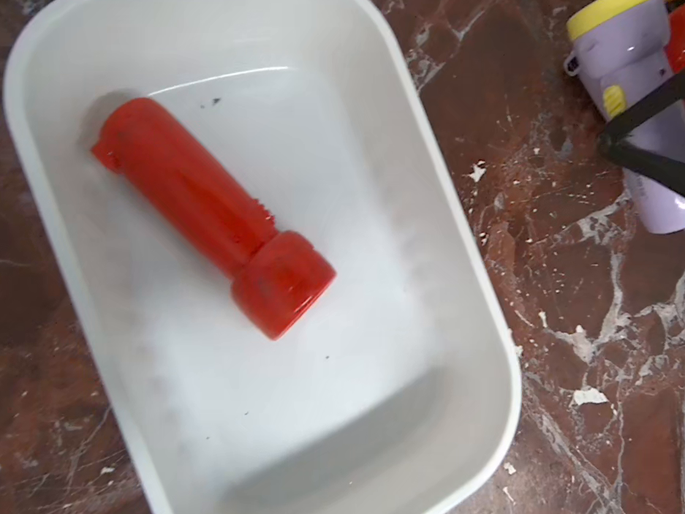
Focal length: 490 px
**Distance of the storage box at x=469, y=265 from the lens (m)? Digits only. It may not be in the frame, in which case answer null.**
0.236

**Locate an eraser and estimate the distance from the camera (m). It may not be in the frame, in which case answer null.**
null

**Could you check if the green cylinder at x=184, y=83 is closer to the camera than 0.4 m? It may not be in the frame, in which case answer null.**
null

